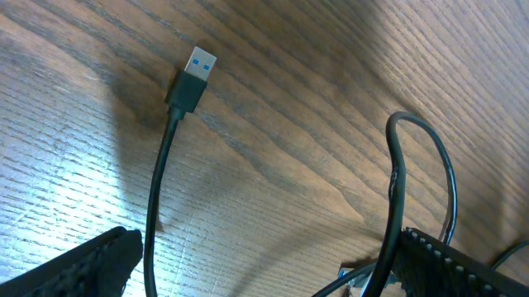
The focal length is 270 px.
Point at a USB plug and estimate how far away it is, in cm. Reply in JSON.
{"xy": [184, 94], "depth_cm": 12.8}
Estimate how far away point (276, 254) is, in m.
0.173
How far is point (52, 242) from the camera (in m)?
0.130
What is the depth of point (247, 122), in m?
0.149
